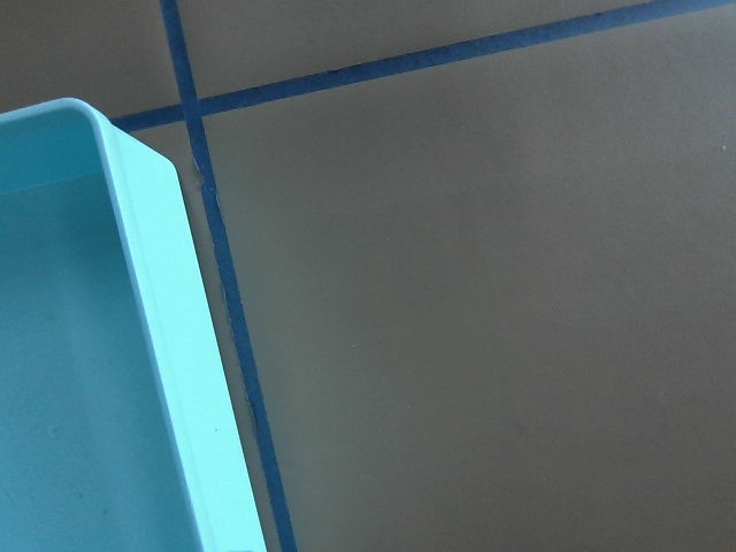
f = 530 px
how far is it point <154, 363> to point <262, 516>
Measure in m. Just the number. Answer: 0.166
please estimate depth for point <690, 312>
Measure in m. Just the number. Answer: 0.328
How far away does point <700, 506> sit from the point where this was shot (m)? Just the number. Answer: 0.338
Which is farther from the spot the photo was taken from, point <128, 75> or point <154, 363>? Answer: point <128, 75>
What's the distance to point <236, 214> from the camera position (m)? Just the number. Answer: 0.328
Give the depth of point <262, 516> relative to the camera. Measure in m. Just the number. Answer: 0.344
Tell me how far into the scene point <147, 100> sits, measured from the camera. Measure in m. Just the number. Answer: 0.324
